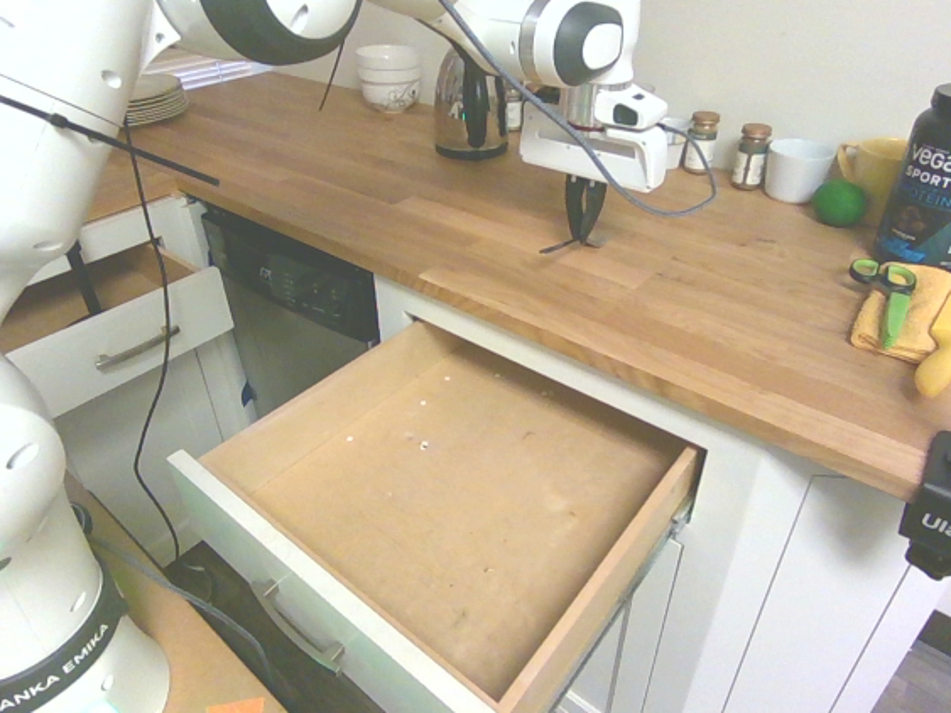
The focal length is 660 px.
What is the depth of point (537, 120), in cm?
85.9
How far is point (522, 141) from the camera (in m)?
0.887
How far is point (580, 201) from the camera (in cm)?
87.6
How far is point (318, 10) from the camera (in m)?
0.372
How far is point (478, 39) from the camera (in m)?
0.729
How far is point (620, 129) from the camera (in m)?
0.780
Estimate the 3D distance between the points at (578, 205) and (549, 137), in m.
0.096
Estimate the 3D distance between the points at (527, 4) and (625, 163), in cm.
22.2
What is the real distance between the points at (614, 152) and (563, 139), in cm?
7.4
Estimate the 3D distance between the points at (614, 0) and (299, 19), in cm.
45.4
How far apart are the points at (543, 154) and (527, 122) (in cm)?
4.6
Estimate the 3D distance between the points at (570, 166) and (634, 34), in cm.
17.5
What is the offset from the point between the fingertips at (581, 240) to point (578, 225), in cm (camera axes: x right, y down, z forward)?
-0.8, -1.9, -2.0
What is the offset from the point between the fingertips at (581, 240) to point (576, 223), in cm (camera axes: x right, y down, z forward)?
-1.0, -2.1, -1.9
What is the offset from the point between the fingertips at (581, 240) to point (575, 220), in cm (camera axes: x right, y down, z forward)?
-1.3, -2.5, -2.0
